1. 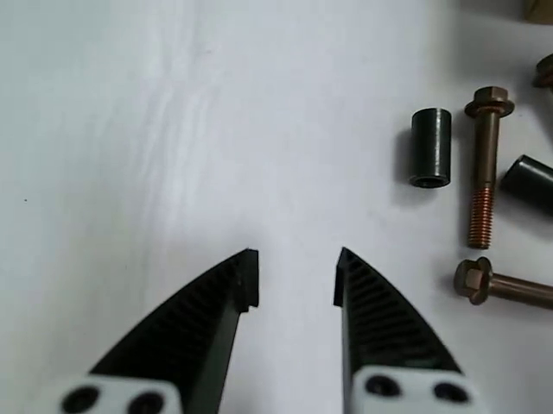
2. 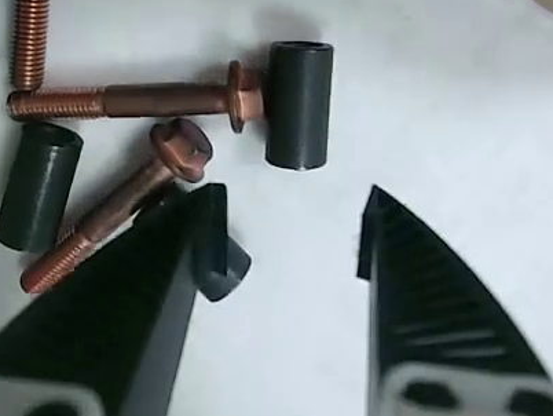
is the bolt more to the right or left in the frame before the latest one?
Right.
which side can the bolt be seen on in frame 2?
Left.
